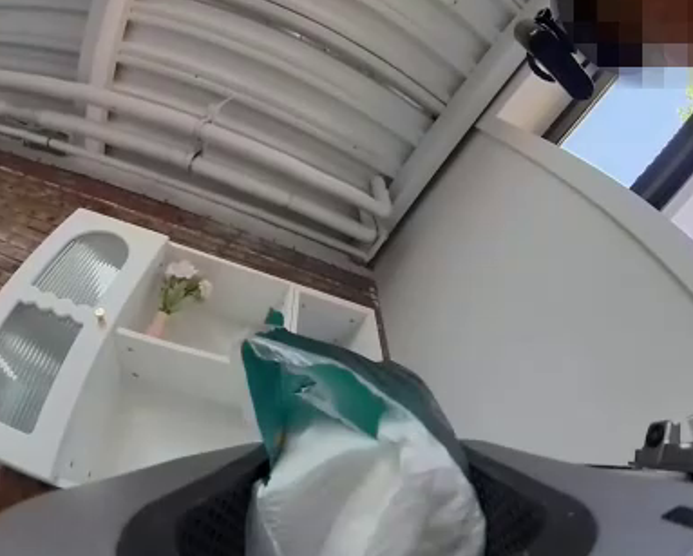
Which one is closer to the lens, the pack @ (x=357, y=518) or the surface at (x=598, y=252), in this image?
the pack @ (x=357, y=518)
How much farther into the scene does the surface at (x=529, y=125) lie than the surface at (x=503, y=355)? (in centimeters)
38.1 cm
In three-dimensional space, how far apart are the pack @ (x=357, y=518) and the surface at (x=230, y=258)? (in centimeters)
131.0 cm
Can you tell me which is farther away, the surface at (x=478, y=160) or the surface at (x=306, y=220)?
the surface at (x=306, y=220)
